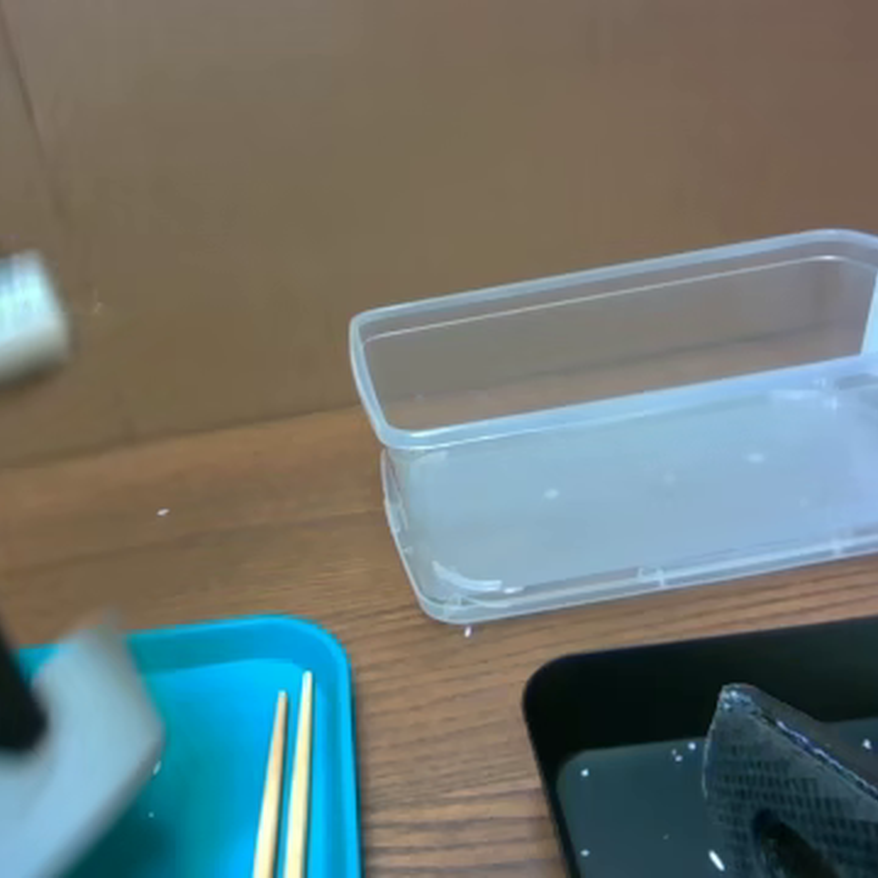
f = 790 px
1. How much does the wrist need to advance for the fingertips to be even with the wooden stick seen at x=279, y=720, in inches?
About 7.2 in
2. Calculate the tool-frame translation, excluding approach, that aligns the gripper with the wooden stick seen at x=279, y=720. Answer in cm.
Left: 2.0 cm; down: 17.8 cm
